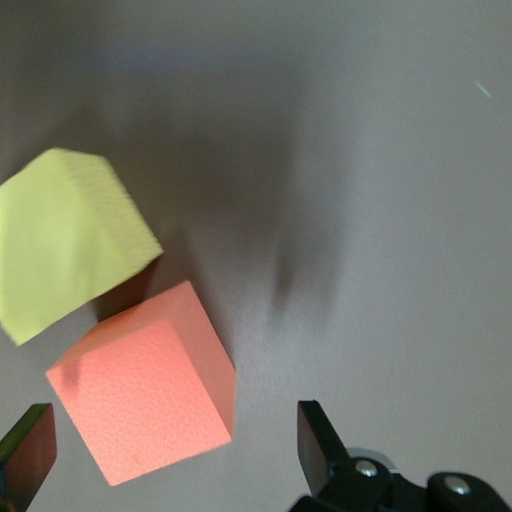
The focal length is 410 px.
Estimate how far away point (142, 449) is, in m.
0.176
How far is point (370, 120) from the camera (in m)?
0.197
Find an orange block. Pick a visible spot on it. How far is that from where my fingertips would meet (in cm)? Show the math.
Where the fingertips would meet: pixel (177, 407), depth ≈ 16.4 cm
Orange block: pixel (143, 386), depth ≈ 17.1 cm
Ahead = object depth - fingertip depth = 17.1 - 16.4 = 0.7 cm
Right of the fingertips ≈ -1.4 cm
Down from the fingertips ≈ -0.6 cm
Straight-line distance = √(ahead² + right² + down²) = √(0.7² + (-1.4)² + (-0.6)²) = 1.7 cm
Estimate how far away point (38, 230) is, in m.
0.165
